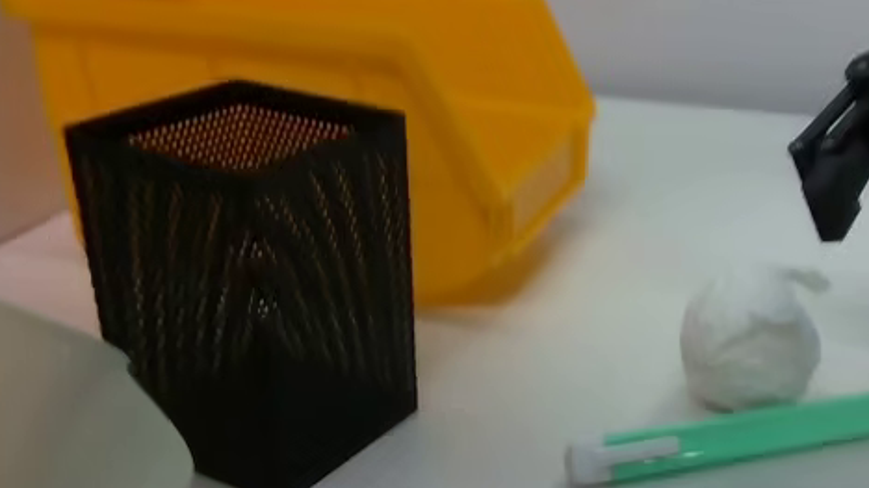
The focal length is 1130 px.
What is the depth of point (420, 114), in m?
0.436
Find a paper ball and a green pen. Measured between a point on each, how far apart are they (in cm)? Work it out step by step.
Paper ball: pixel (751, 342), depth ≈ 38.5 cm
Green pen: pixel (738, 436), depth ≈ 38.1 cm
Offset across the image ≈ 3.2 cm
Depth offset = 38.5 − 38.1 = 0.4 cm
Distance = √(offset across the image² + depth offset²) = √(3.2² + 0.4²) = 3.2 cm
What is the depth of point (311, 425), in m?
0.355
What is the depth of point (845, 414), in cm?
39.6
